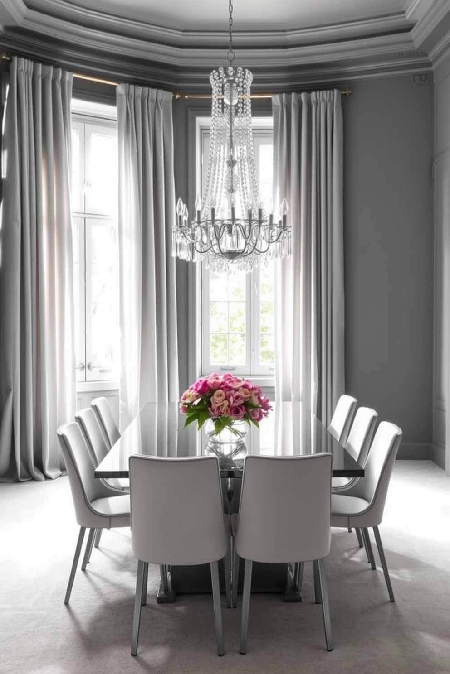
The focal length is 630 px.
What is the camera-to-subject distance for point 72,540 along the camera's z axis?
371 cm

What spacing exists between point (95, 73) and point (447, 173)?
10.3 ft

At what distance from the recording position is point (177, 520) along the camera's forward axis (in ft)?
7.72

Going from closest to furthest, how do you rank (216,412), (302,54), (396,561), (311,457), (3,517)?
(311,457)
(216,412)
(396,561)
(3,517)
(302,54)

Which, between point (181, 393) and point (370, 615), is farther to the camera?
point (181, 393)

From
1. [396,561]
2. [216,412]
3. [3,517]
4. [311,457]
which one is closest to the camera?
[311,457]

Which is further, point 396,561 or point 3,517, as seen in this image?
point 3,517

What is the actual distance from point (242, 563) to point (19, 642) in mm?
1036

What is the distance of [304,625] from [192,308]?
360cm

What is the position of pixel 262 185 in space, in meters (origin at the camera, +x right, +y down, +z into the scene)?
(0.36, -1.46, 6.07)

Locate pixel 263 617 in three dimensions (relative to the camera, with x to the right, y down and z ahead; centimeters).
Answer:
(17, 120, 271)

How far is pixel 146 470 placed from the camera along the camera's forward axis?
7.59ft

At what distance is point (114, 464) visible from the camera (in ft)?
8.74

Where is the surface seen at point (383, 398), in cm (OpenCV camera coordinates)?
(144, 56, 575)

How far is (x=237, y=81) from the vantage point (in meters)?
3.86

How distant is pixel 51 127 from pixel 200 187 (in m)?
1.47

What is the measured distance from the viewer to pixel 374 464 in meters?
2.92

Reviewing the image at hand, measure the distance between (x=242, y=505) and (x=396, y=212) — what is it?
403 cm

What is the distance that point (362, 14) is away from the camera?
17.0 ft

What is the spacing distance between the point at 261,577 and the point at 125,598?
0.64 meters

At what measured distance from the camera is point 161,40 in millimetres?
5410

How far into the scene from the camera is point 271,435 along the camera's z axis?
3.34 metres

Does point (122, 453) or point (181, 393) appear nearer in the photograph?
point (122, 453)
